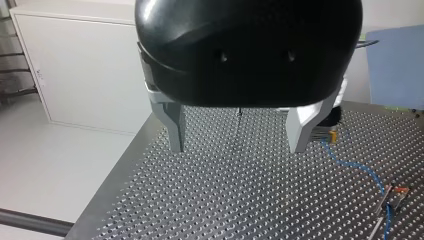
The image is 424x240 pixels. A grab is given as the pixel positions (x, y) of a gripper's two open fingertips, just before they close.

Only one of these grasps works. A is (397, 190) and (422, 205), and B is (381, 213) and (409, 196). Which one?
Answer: B

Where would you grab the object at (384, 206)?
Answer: [[374, 188], [415, 208]]

